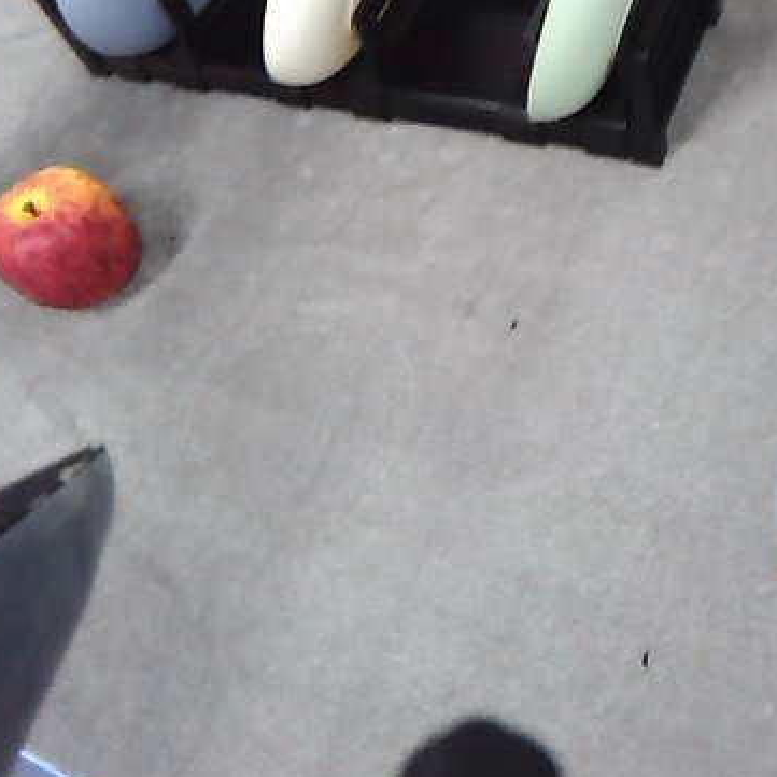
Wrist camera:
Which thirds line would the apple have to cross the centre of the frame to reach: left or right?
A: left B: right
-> B: right
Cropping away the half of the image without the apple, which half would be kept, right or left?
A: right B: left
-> B: left
